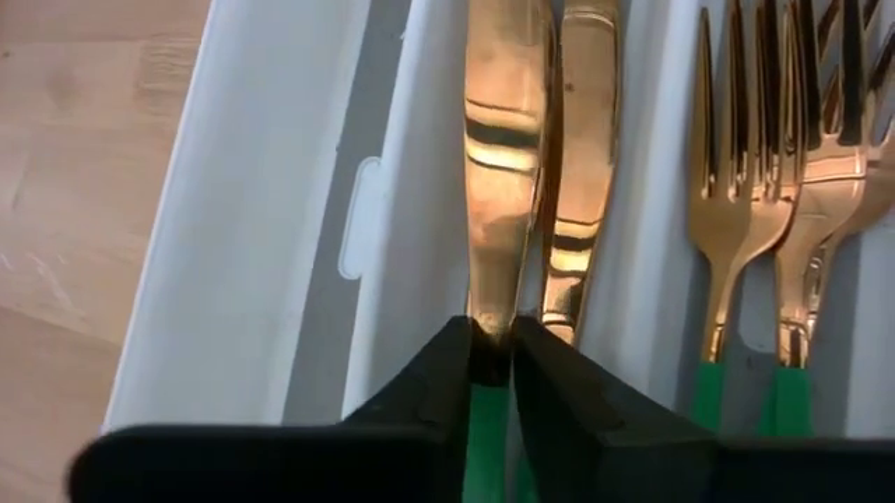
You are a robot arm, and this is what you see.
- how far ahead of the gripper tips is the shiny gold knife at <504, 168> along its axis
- 12 mm
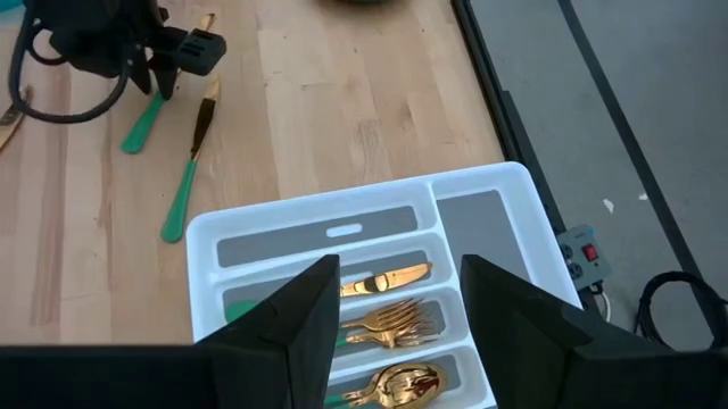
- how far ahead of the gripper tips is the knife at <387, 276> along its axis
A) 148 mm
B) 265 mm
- B) 265 mm
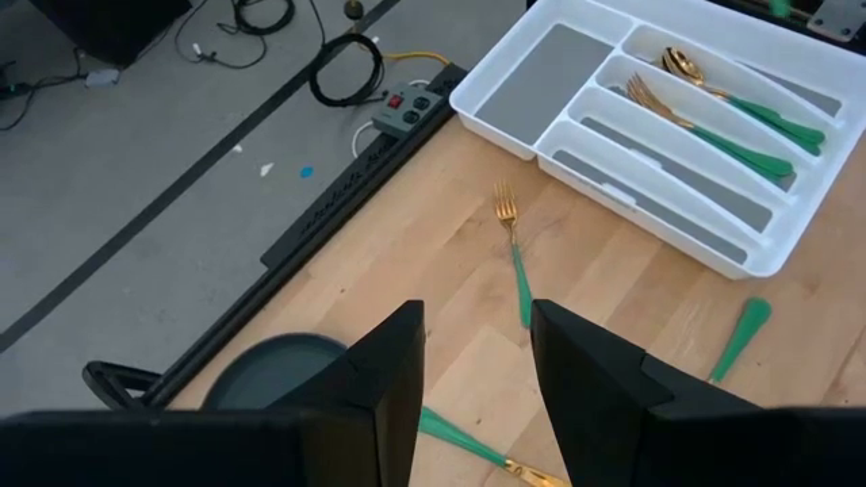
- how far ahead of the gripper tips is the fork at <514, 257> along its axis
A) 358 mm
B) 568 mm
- A) 358 mm
